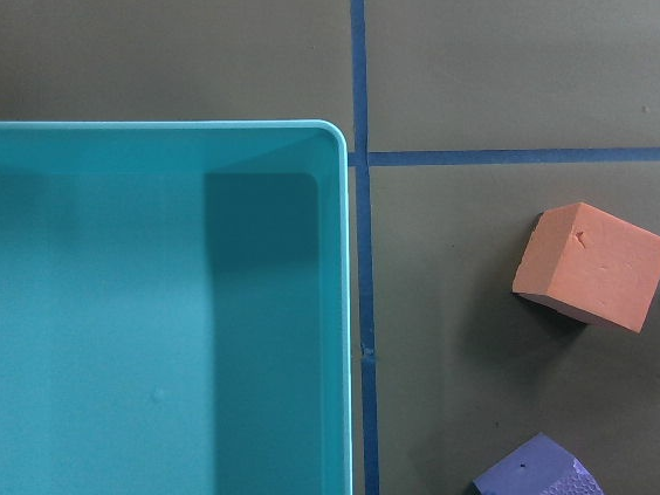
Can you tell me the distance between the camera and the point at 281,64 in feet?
1.252

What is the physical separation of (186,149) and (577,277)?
0.246 metres

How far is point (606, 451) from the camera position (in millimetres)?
388

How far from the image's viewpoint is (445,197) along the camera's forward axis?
15.18 inches

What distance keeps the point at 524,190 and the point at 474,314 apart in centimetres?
9.6

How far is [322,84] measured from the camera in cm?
38.3

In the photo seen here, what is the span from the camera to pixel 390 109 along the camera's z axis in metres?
0.385

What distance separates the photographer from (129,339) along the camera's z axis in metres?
0.371

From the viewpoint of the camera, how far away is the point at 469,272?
1.265ft

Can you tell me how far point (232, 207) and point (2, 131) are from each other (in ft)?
0.472

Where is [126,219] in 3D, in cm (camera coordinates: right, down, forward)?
(-13.9, -1.9, 37.2)

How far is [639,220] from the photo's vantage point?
1.288 ft

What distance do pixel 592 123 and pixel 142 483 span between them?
1.327 feet

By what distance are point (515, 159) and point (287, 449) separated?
0.259m

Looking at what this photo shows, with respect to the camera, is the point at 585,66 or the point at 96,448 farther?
the point at 585,66

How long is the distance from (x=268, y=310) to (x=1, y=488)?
213mm

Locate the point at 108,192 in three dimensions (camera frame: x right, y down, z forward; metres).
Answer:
(-0.151, -0.038, 0.372)

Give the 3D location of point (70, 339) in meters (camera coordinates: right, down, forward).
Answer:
(-0.175, 0.062, 0.368)

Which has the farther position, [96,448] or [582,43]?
[582,43]

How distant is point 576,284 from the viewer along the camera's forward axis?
329 mm

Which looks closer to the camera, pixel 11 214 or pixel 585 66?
pixel 11 214
